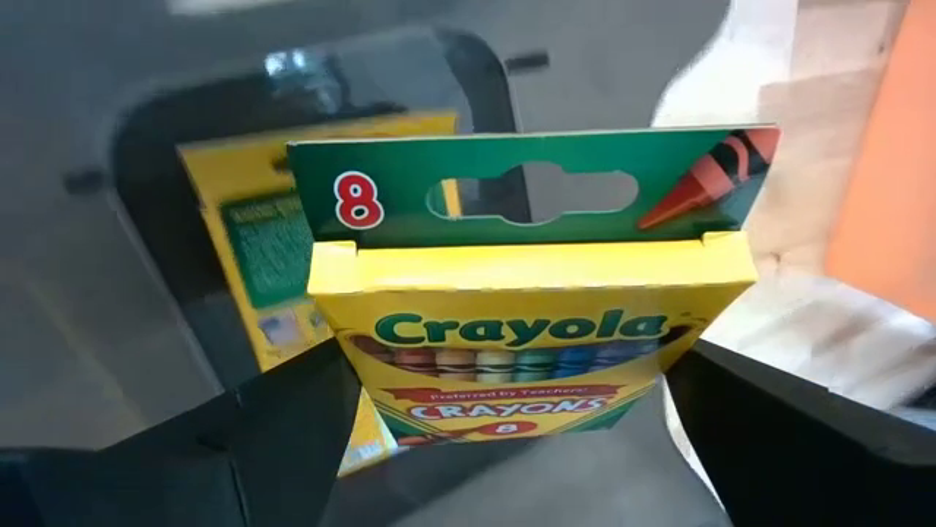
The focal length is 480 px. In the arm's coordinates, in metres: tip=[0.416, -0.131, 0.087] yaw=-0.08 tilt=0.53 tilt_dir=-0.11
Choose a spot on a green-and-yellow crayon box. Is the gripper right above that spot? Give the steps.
Green-and-yellow crayon box: pixel (512, 327)
Going straight down, the gripper lands at: (515, 349)
Gap right in the image: about -0.015 m
Gap up in the image: about 0.019 m
Image right, in the arm's axes = (cos(yaw), sin(yaw)) = (cos(-0.08), sin(-0.08)) = (0.997, -0.080)
Image up, in the arm's axes = (-sin(yaw), cos(yaw)) = (0.080, 0.997)
Move = gap right * image right + gap up * image up = -0.015 * (0.997, -0.080) + 0.019 * (0.080, 0.997) = (-0.013, 0.020) m
Target = tip + move = (0.416, -0.131) + (-0.013, 0.020) = (0.403, -0.111) m
Length of the move = sqrt((-0.013)^2 + 0.020^2) = 0.024 m
Lined up (within 0.02 m)? 0.024 >= 0.02, so no
